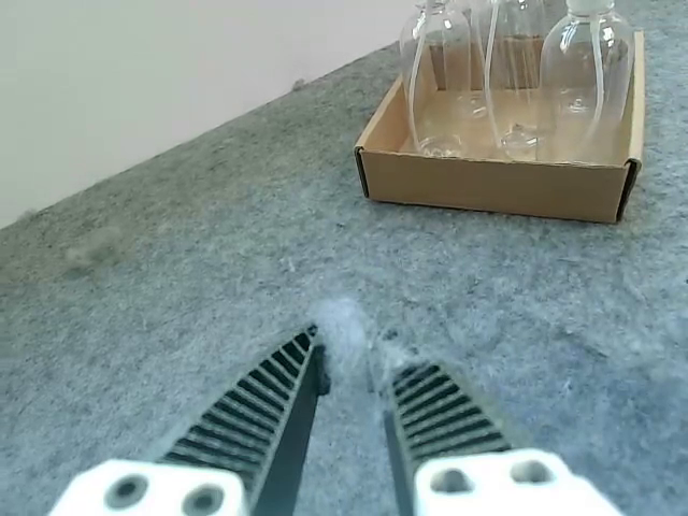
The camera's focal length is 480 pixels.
> How far into the scene is the spot at pixel (341, 475), counting from the camera? I need it in cm.
20.2
> How far from the camera would you say the spot at pixel (329, 281) is? I need it in cm.
28.4
> Would you say the spot at pixel (337, 190) or the spot at pixel (481, 361) is farther from the camera?
spot at pixel (337, 190)
